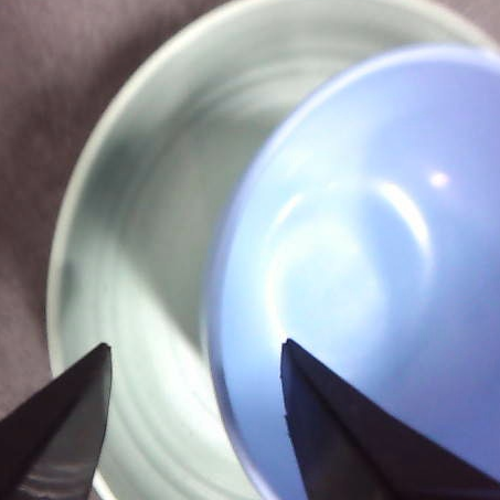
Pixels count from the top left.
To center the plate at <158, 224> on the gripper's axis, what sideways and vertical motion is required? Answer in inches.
Left: 0.6 inches, up: 0.6 inches
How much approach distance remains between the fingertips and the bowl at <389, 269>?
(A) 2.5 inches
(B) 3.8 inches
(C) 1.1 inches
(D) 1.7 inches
(A)
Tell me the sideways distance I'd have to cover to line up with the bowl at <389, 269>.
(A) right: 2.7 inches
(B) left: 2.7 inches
(A)
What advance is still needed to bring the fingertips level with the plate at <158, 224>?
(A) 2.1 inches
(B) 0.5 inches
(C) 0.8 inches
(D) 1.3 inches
(A)
